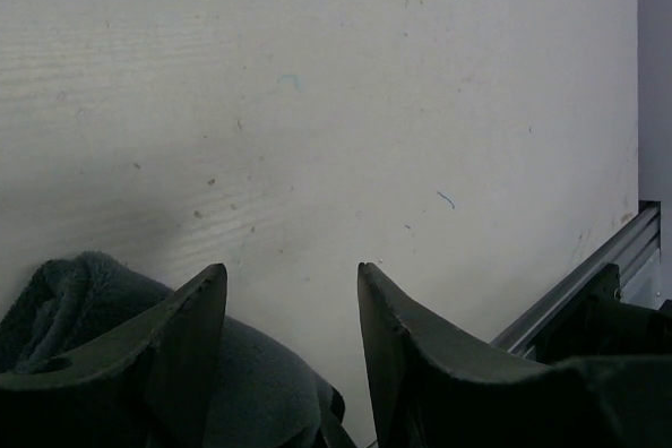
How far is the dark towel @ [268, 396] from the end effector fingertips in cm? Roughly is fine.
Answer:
About 6 centimetres from the dark towel.
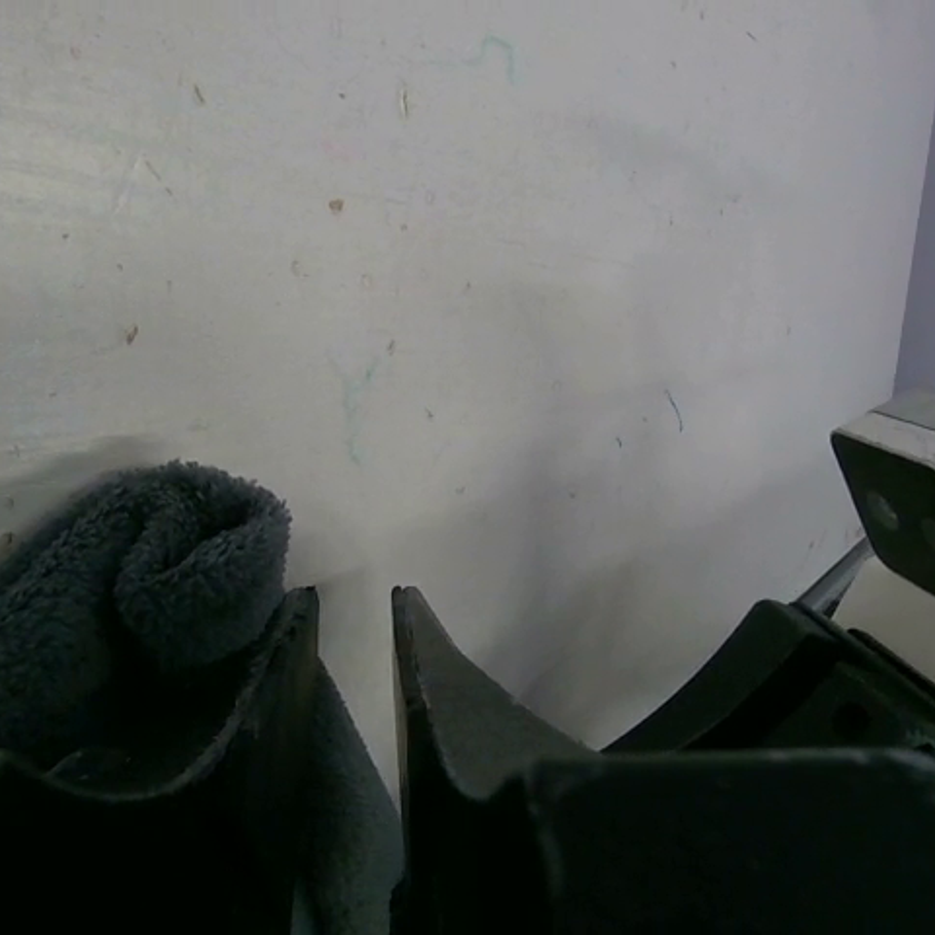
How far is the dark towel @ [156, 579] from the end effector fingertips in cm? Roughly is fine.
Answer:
About 5 centimetres from the dark towel.
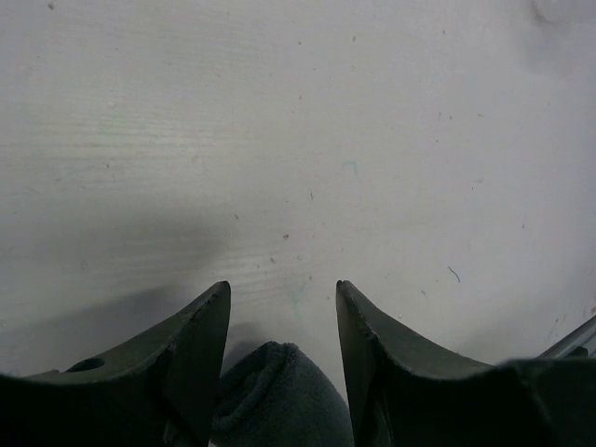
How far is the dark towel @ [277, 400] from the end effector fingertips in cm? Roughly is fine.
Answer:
About 5 centimetres from the dark towel.
